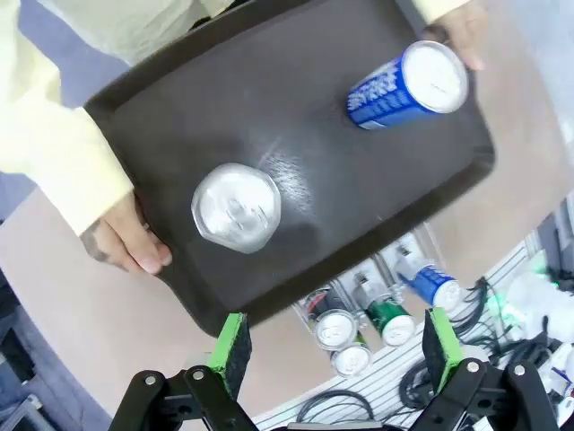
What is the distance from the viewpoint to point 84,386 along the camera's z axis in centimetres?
51.7

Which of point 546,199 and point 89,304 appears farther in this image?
point 546,199

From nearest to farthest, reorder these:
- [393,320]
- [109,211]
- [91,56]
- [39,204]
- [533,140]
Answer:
1. [109,211]
2. [393,320]
3. [39,204]
4. [533,140]
5. [91,56]

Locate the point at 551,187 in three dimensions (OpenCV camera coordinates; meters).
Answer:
(0.581, -0.072, 0.543)

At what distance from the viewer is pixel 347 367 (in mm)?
395

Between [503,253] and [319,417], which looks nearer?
[503,253]

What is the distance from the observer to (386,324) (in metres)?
0.397

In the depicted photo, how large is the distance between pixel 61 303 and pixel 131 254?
36.3cm

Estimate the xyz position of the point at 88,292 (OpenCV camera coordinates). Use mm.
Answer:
(-348, 127, 490)

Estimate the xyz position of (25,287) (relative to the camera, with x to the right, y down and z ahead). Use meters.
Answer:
(-0.505, 0.131, 0.476)

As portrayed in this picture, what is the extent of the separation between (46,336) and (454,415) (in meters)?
0.696

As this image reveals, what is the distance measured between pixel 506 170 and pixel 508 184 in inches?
1.13

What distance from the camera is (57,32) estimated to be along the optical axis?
111.8cm

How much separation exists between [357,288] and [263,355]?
20.1cm

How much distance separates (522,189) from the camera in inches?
21.12

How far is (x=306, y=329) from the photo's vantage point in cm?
53.6

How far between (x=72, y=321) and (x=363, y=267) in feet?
1.762

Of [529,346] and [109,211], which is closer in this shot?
[109,211]

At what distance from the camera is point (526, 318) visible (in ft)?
2.118

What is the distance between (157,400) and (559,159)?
0.815m

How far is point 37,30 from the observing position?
109.5cm

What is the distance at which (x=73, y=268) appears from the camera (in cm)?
48.1

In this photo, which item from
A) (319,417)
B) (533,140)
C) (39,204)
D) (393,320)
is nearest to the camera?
(393,320)
